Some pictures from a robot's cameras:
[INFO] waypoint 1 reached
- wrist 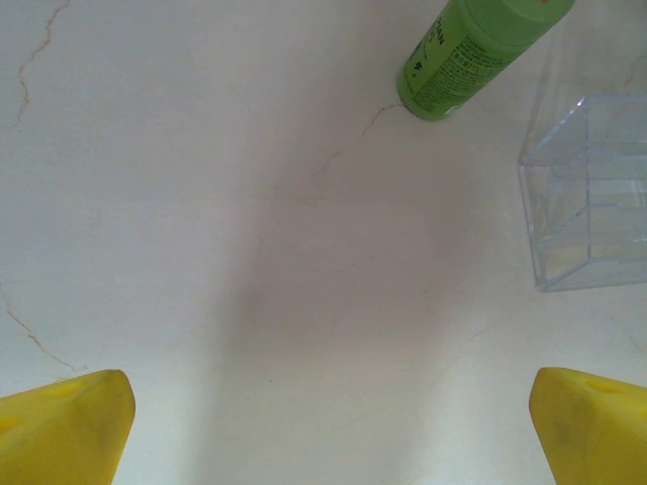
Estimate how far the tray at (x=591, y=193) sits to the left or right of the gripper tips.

right by 20 cm

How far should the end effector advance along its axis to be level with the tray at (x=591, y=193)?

roughly 22 cm

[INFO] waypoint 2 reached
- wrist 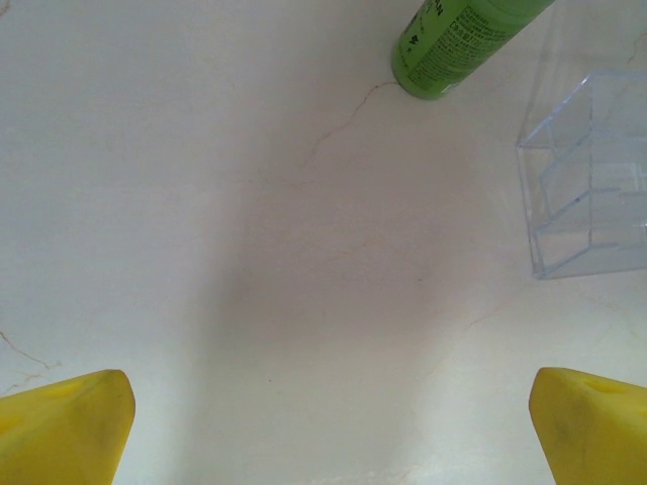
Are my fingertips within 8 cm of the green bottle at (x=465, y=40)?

no

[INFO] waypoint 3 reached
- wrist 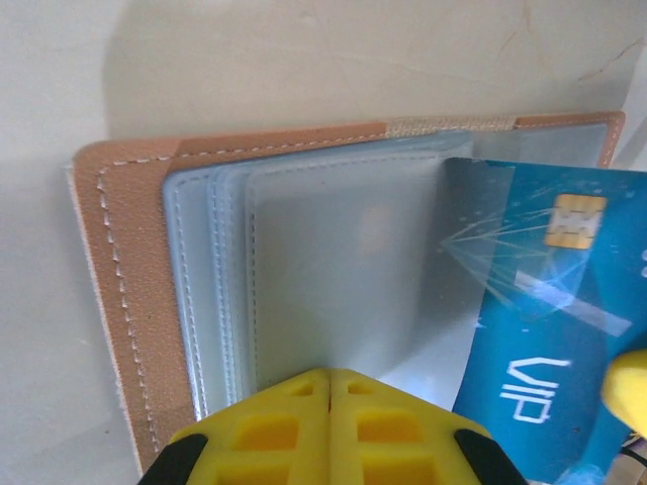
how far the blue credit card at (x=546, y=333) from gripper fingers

roughly 5 cm

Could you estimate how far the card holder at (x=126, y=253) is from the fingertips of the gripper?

roughly 6 cm

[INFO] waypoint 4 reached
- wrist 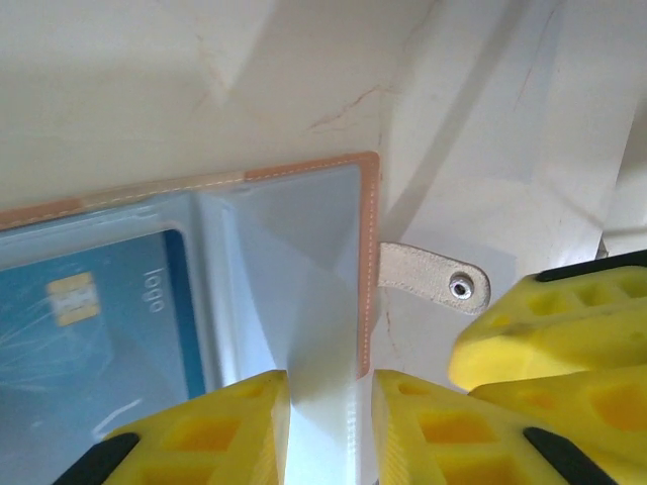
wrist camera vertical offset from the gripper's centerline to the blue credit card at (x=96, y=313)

up by 2 cm

